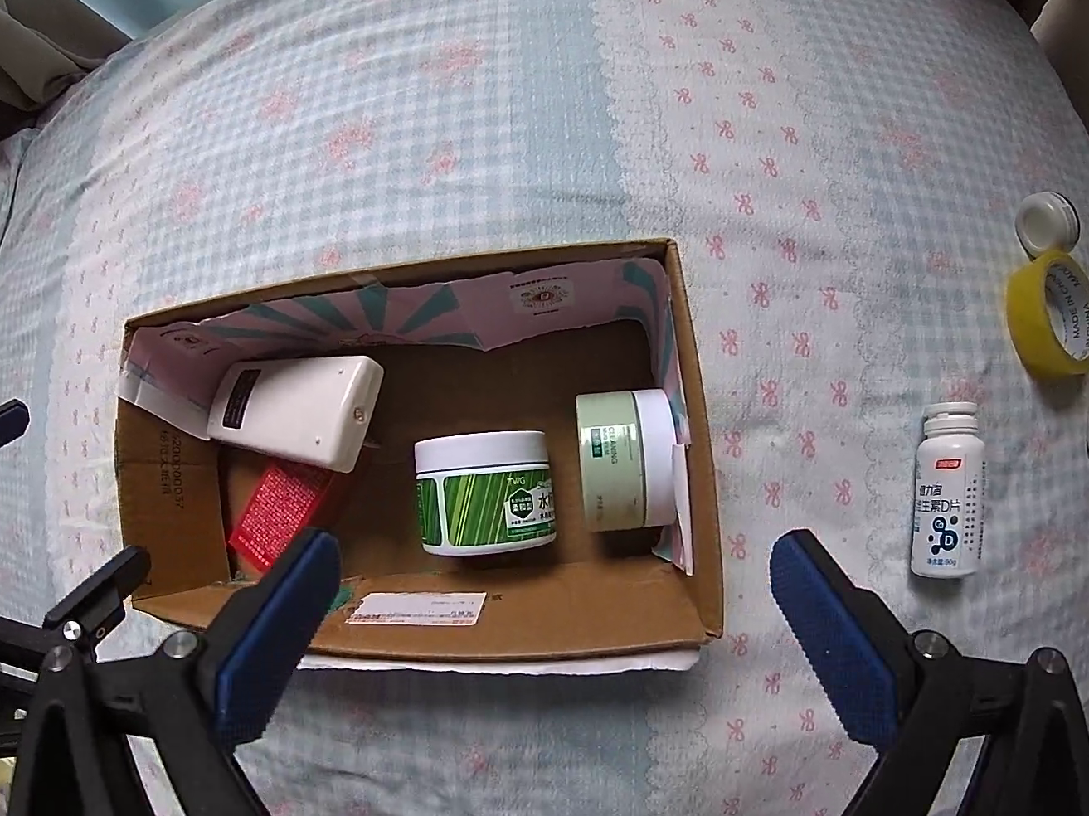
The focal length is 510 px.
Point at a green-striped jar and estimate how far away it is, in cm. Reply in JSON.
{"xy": [484, 487], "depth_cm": 22.5}
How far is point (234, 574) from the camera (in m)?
0.27
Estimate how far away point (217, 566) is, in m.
0.26
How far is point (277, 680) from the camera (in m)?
0.07
